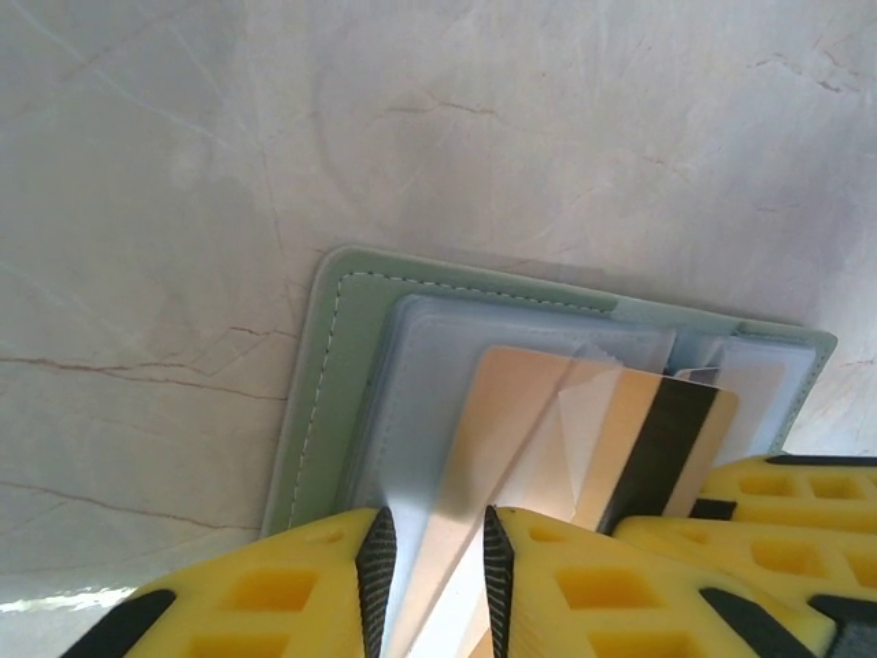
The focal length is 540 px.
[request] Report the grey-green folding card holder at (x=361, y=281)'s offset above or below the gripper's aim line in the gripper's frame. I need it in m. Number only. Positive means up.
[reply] 0.044
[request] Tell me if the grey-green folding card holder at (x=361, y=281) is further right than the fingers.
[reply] no
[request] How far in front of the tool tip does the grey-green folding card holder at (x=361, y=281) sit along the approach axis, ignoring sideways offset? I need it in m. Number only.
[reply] 0.006
